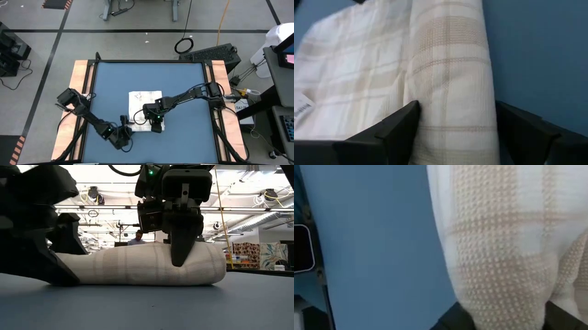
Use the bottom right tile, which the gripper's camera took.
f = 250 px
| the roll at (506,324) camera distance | 7.7 centimetres |
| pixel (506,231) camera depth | 7.7 centimetres |
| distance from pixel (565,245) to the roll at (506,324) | 3.9 centimetres |
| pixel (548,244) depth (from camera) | 8.1 centimetres |
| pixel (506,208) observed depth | 7.7 centimetres |
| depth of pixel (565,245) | 9.0 centimetres |
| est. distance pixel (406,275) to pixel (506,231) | 11.7 centimetres |
